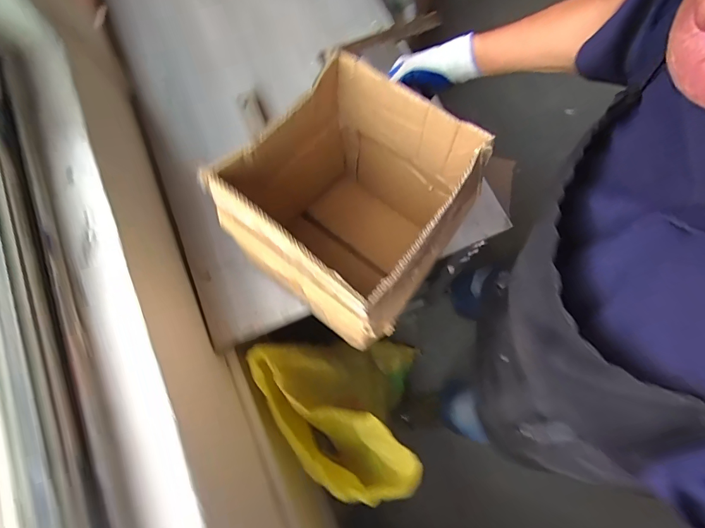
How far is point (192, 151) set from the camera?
123.0 cm

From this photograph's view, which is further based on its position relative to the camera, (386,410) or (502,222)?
(386,410)

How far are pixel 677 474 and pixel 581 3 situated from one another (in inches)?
19.71

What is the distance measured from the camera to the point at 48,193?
22.47 inches

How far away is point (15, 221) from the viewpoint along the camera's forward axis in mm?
521

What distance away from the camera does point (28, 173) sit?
57.0cm

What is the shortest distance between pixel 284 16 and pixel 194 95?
333 mm

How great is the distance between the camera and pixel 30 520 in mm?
412

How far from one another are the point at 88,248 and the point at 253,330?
0.289 meters

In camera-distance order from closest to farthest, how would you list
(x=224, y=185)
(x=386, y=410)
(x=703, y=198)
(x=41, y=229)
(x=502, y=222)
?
(x=703, y=198)
(x=224, y=185)
(x=41, y=229)
(x=502, y=222)
(x=386, y=410)

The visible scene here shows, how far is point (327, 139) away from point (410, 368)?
0.900 m

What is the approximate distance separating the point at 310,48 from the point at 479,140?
0.892 meters

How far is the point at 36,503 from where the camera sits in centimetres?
42.1

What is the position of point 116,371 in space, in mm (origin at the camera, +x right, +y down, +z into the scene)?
(-315, 144, 549)

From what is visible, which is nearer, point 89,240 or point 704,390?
point 704,390

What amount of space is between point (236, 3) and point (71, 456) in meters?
1.039

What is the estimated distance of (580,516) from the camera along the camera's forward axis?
4.669 feet

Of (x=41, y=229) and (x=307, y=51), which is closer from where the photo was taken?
(x=41, y=229)

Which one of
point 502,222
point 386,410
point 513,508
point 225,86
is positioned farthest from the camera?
point 513,508

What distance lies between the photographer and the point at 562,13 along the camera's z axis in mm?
495

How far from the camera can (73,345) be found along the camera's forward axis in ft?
1.731

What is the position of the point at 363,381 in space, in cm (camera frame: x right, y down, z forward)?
(3.3, 36.5, 127.3)

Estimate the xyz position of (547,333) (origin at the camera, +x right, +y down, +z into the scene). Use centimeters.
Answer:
(15.1, 5.4, 31.9)
